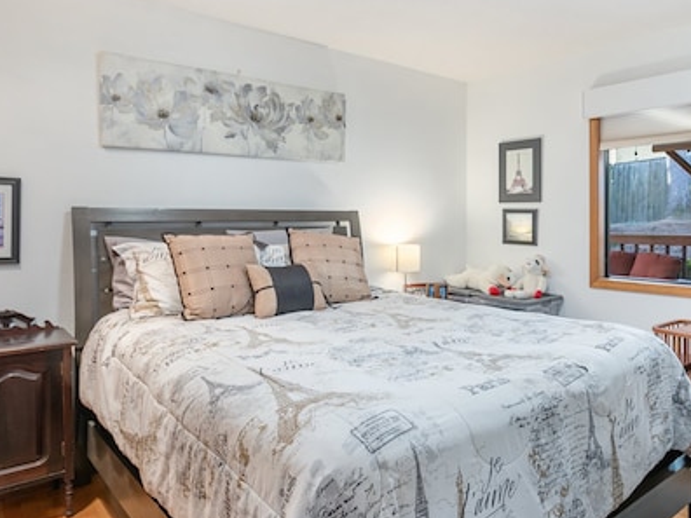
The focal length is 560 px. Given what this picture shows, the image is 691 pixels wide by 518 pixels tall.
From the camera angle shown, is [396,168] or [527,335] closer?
[527,335]

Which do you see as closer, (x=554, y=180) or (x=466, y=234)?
(x=554, y=180)

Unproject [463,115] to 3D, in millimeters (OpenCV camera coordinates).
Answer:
(1001, -1213, 4576)

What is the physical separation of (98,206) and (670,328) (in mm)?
3167

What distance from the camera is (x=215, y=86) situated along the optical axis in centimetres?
331

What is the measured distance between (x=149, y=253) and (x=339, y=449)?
6.32 ft

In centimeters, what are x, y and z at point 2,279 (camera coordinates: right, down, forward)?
(-155, 9, 284)

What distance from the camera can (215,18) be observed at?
3.29m

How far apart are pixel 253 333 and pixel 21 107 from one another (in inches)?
63.6

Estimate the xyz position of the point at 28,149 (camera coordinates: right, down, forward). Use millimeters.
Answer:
(-1472, -529, 2863)

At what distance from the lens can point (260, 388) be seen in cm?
161

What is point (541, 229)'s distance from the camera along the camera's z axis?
3.99 m

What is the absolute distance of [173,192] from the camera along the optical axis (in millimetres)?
3254

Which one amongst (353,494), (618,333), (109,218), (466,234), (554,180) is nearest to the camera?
(353,494)

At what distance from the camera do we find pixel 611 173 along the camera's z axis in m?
3.63

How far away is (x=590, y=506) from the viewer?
5.19 feet

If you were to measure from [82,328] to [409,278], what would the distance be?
2.22 meters

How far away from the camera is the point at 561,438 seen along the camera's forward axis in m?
1.52

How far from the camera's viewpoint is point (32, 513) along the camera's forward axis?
2.73 metres

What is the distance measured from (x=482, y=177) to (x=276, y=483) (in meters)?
3.63

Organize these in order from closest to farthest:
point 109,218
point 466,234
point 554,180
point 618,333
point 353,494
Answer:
1. point 353,494
2. point 618,333
3. point 109,218
4. point 554,180
5. point 466,234

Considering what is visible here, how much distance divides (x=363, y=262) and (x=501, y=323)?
1.43m

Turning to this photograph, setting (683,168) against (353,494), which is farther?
(683,168)
